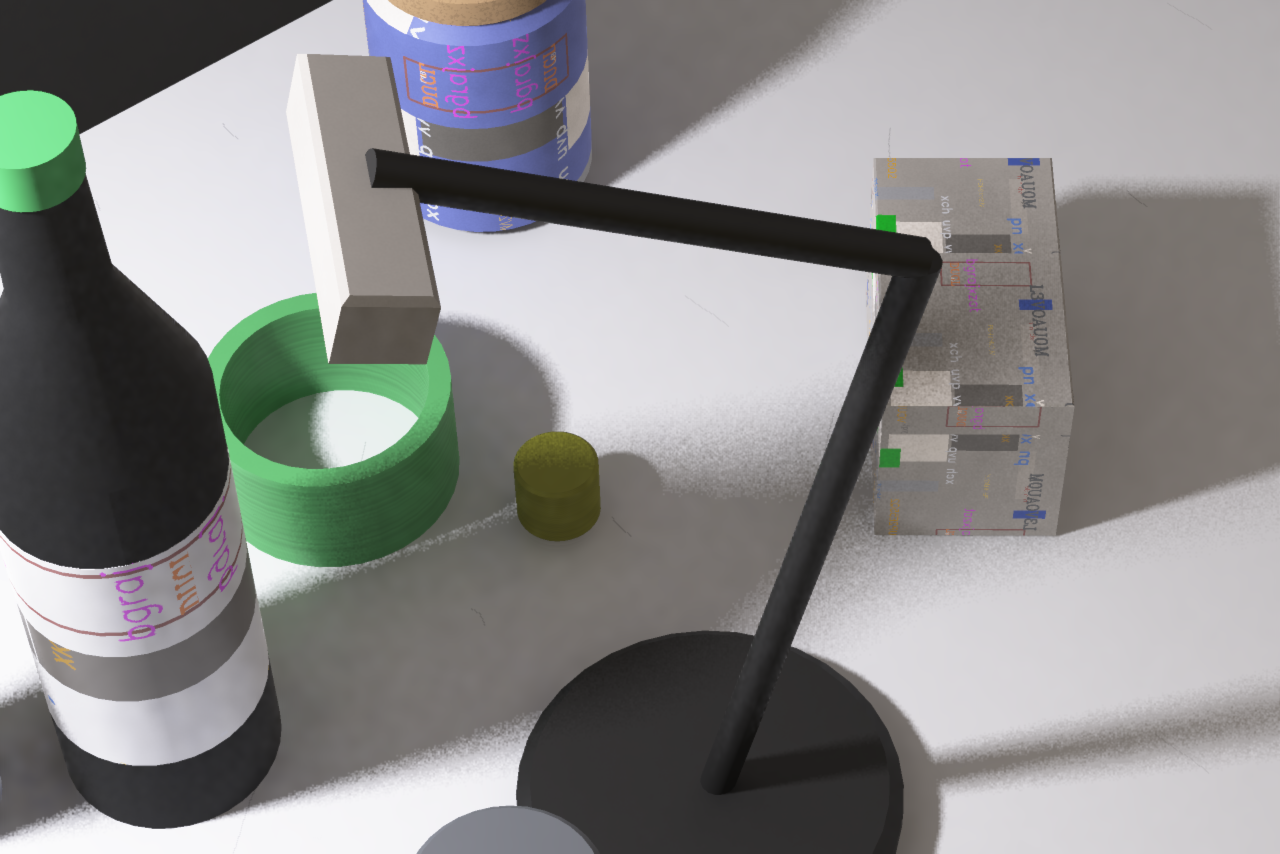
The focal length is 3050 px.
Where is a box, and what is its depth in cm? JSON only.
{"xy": [975, 352], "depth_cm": 107.0}
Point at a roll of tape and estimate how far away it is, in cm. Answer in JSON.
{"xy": [337, 498], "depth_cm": 108.0}
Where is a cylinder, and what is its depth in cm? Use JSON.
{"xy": [557, 486], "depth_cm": 109.6}
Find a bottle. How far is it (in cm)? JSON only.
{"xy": [120, 508], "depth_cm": 90.5}
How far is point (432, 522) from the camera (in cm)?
112.1
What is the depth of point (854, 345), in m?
1.173
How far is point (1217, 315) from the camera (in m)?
1.179
